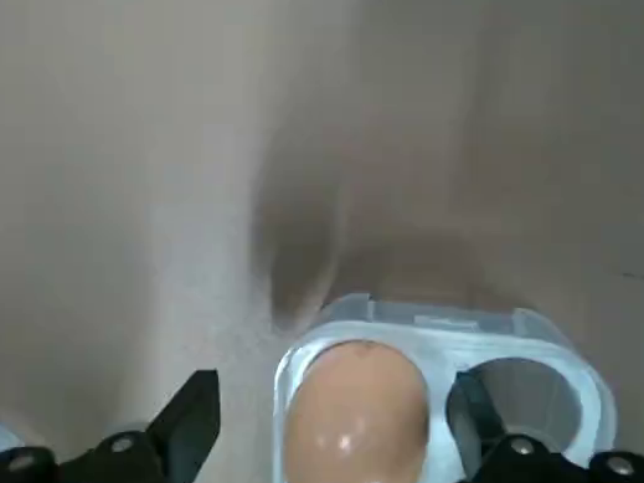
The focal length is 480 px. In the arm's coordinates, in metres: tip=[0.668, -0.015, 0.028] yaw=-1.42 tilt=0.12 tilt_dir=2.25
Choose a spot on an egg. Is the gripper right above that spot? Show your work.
Egg: pixel (351, 435)
Where the gripper would land: (338, 386)
Gap right in the image: about 0.009 m
Gap up in the image: about 0.005 m (measured in the arm's xy plane; from this camera angle, the point appears below the landing spot)
Image right, in the arm's axes = (cos(yaw), sin(yaw)) = (cos(-1.42), sin(-1.42)) = (0.150, -0.989)
Image up, in the arm's axes = (-sin(yaw), cos(yaw)) = (0.989, 0.150)
Move = gap right * image right + gap up * image up = 0.009 * (0.150, -0.989) + 0.005 * (0.989, 0.150) = (0.006, -0.008) m
New position = tip + move = (0.668, -0.015) + (0.006, -0.008) = (0.674, -0.023) m
Length of the move = sqrt(0.006^2 + (-0.008)^2) = 0.010 m
Lined up (within 0.02 m)? 0.010 < 0.02, so yes
